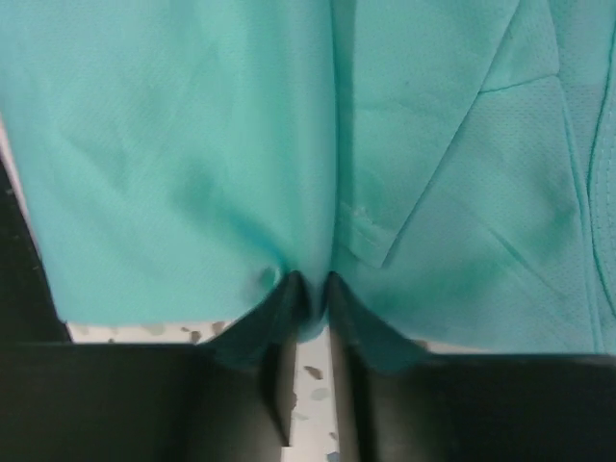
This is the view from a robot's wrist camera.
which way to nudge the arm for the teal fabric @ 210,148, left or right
left

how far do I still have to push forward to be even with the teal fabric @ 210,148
About 4.6 centimeters.

